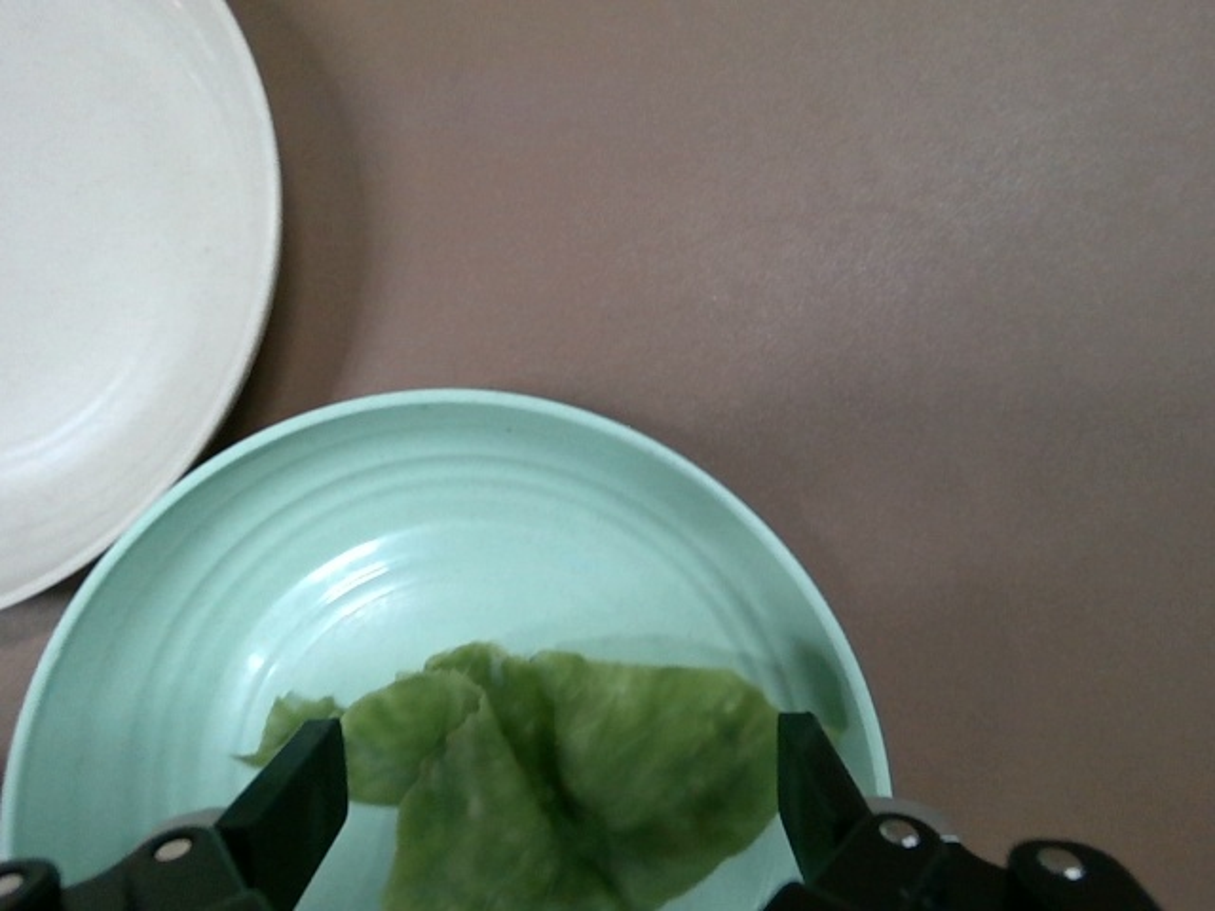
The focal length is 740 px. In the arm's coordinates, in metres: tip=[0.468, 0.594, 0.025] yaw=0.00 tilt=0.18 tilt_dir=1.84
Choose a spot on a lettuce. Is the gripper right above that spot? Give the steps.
Lettuce: at (568, 758)
Where the gripper would land: (563, 725)
Error right in the image ≈ 0.001 m
Error up in the image ≈ -0.007 m
Image right, in the arm's axes = (cos(yaw), sin(yaw)) = (cos(0.00), sin(0.00)) = (1.000, 0.000)
Image up, in the arm's axes = (-sin(yaw), cos(yaw)) = (0.000, 1.000)
Move = error right × image right + error up × image up = 0.001 × (1.000, 0.000) + (-0.007) × (0.000, 1.000) = (0.001, -0.007) m
Goal = tip + move = (0.468, 0.594) + (0.001, -0.007) = (0.469, 0.587) m
Length of the move = √(0.001² + (-0.007)²) = 0.007 m
Lined up (within 0.02 m)? 0.007 < 0.02, so yes
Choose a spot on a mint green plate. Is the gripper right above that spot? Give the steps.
Mint green plate: at (437, 549)
Where the gripper would land: (563, 725)
Error right in the image ≈ -0.033 m
Error up in the image ≈ 0.038 m
Image right, in the arm's axes = (cos(yaw), sin(yaw)) = (cos(0.00), sin(0.00)) = (1.000, 0.000)
Image up, in the arm's axes = (-sin(yaw), cos(yaw)) = (0.000, 1.000)
Move = error right × image right + error up × image up = -0.033 × (1.000, 0.000) + 0.038 × (0.000, 1.000) = (-0.033, 0.038) m
Goal = tip + move = (0.468, 0.594) + (-0.033, 0.038) = (0.435, 0.632) m
Length of the move = √((-0.033)² + 0.038²) = 0.050 m
Lined up (within 0.02 m)? 0.050 ≥ 0.02, so no
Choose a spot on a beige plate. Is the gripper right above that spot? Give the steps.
Beige plate: at (112, 283)
Where the gripper would land: (563, 725)
Error right in the image ≈ -0.118 m
Error up in the image ≈ 0.107 m
Image right, in the arm's axes = (cos(yaw), sin(yaw)) = (cos(0.00), sin(0.00)) = (1.000, 0.000)
Image up, in the arm's axes = (-sin(yaw), cos(yaw)) = (0.000, 1.000)
Move = error right × image right + error up × image up = -0.118 × (1.000, 0.000) + 0.107 × (0.000, 1.000) = (-0.118, 0.107) m
Goal = tip + move = (0.468, 0.594) + (-0.118, 0.107) = (0.350, 0.701) m
Length of the move = √((-0.118)² + 0.107²) = 0.159 m
Lined up (within 0.02 m)? 0.159 ≥ 0.02, so no
